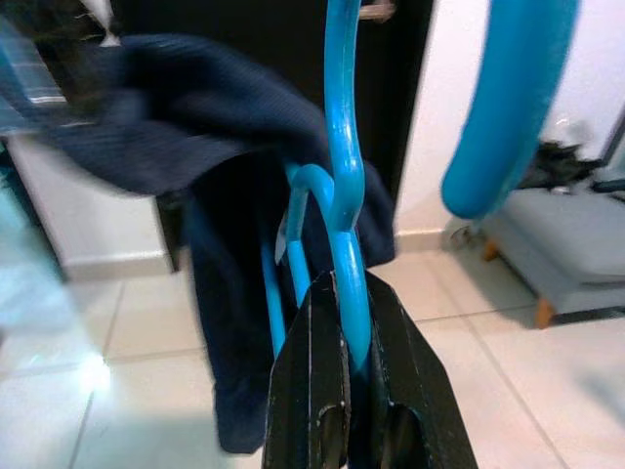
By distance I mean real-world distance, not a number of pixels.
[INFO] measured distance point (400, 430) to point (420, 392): 0.7 cm
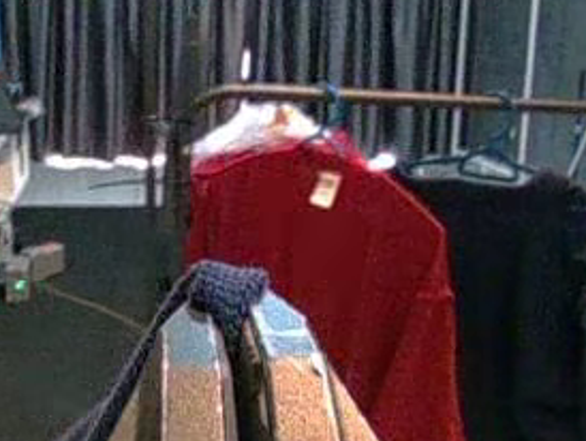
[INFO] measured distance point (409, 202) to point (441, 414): 26.4 cm
